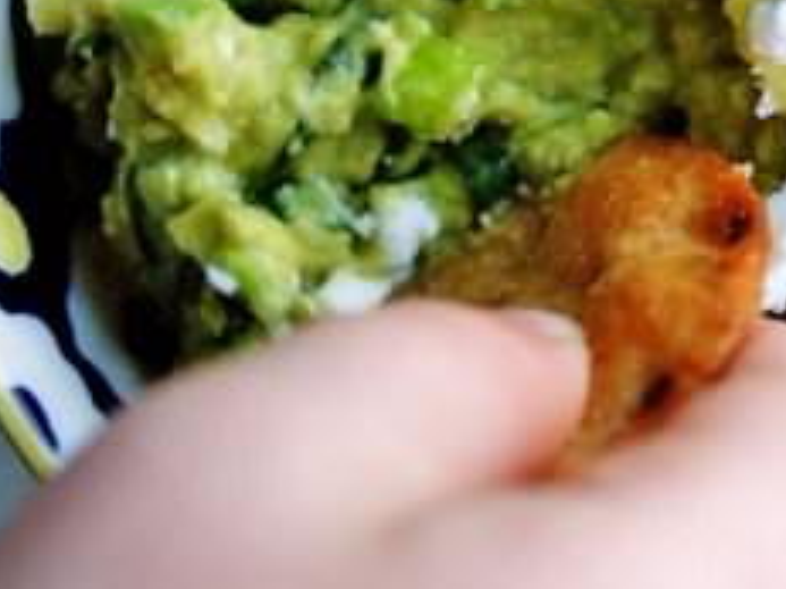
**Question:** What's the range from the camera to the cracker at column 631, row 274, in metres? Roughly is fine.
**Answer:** roughly 0.33 metres

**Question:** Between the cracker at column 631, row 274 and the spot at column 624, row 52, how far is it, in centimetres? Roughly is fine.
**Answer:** roughly 4 centimetres

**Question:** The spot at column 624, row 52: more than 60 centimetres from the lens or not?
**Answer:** no

